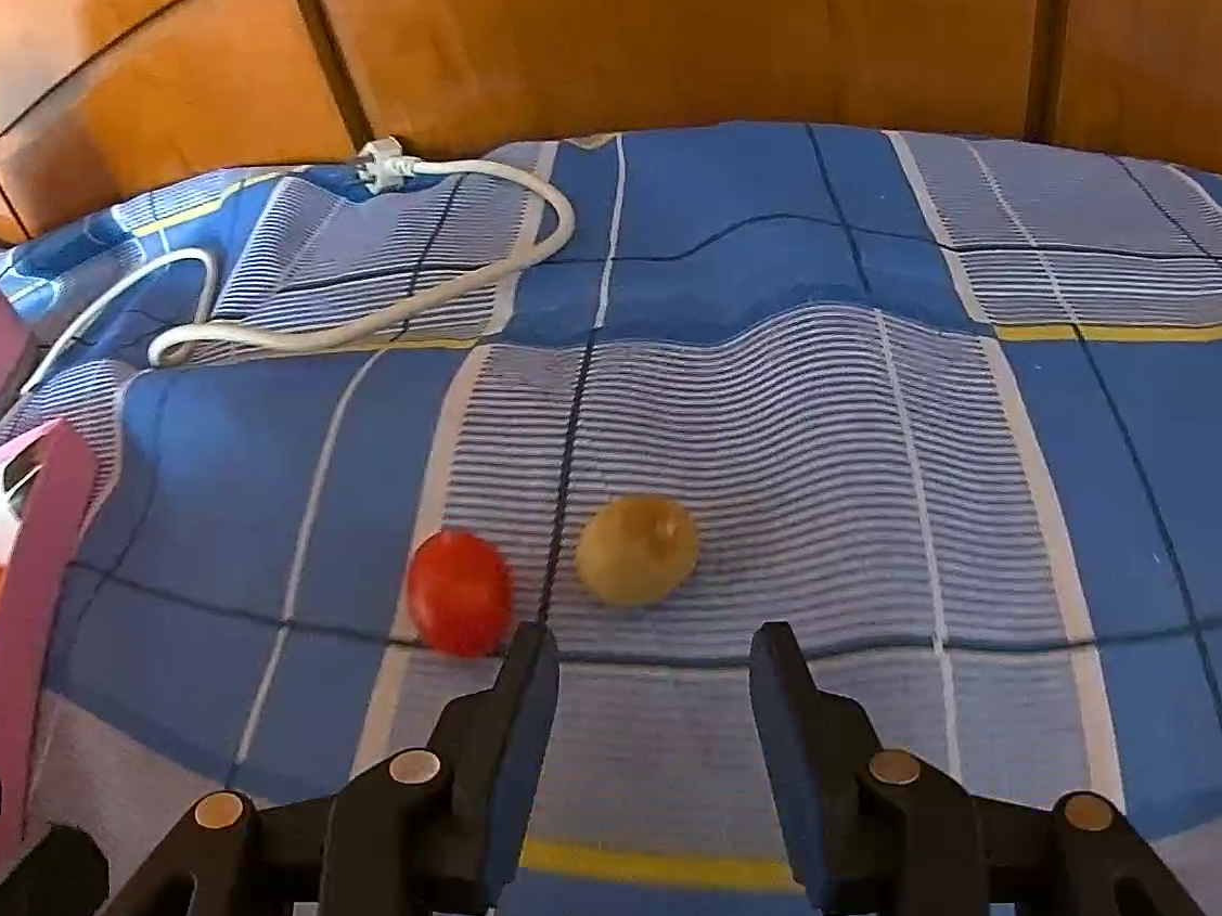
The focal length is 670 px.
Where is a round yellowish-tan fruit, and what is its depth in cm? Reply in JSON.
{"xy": [637, 549], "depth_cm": 14.4}
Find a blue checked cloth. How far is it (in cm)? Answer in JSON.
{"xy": [1156, 409], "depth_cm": 16.3}
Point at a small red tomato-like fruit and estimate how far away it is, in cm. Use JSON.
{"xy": [460, 593], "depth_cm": 14.4}
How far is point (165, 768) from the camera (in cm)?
13.5
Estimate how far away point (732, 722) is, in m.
0.133
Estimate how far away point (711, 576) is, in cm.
15.6
